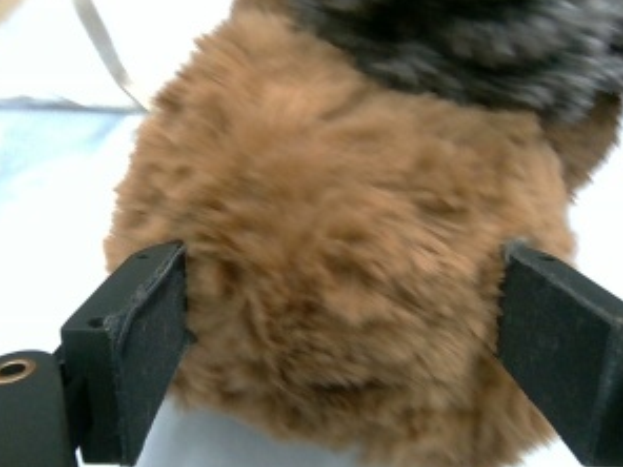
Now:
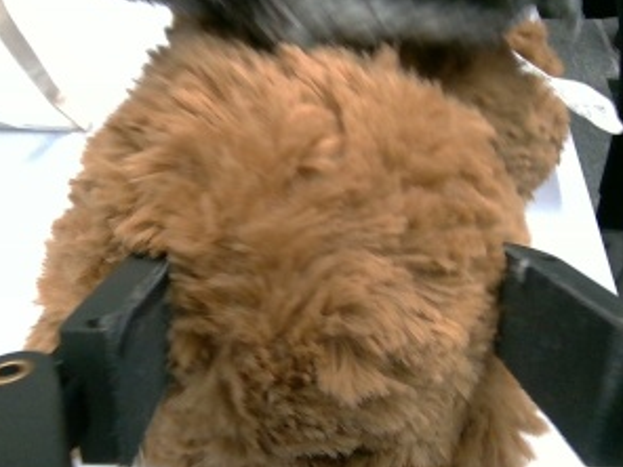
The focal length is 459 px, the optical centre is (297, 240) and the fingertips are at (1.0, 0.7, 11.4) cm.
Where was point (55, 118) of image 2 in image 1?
[121, 98]
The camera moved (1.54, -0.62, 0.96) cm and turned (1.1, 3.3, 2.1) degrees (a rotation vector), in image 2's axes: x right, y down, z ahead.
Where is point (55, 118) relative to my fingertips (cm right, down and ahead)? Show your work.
In image 1: (121, 98)
Lens distortion: small
Without the rotation = (121, 98) rotated by (-1.1, -3.3, -2.1) degrees = (86, 111)
Parallax in x = 86 − 55 = 31 px
Pixels from centre = 86 − 297 = -211 px
Depth = (focal length × move right − pixels from centre × move ahead) / parallax = (459 × 1.54 − (-211) × 0.96) / 31 = (706.86 − (-202.56)) / 31 = 909.42 / 31 = 29.3 cm
Right of the camera = (x − centre x) × depth / focal length = (55 − 297) × 29.3 / 459 = -15.4 cm
Down from the camera = (y − centre y) × depth / focal length = (118 − 240) × 29.3 / 459 = -7.8 cm
From the fingertips = (right, down, depth) − fingertips = (-15.4, -7.8, 29.3) − (1.0, 0.7, 11.4) = (-16.4, -8.5, 17.9) cm
Would closing now pinch that exact spot? no
